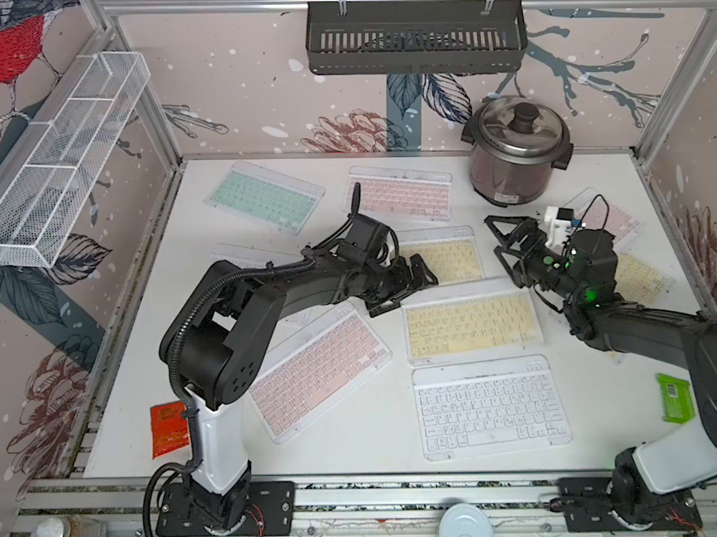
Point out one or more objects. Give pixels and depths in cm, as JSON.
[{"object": "left black cable", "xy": [152, 489], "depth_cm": 70.9}, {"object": "steel rice cooker", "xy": [519, 144], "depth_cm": 99.9}, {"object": "green keyboard", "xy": [286, 203], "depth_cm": 113.7}, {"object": "white round cap", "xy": [467, 535], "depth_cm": 67.7}]
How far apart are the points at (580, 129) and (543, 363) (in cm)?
59.5
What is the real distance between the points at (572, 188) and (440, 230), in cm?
33.4
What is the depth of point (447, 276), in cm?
100.3
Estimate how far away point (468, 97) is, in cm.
117.1
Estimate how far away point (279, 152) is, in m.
1.277
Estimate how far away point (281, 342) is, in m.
0.920
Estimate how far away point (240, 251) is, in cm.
106.2
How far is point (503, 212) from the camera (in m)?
1.115
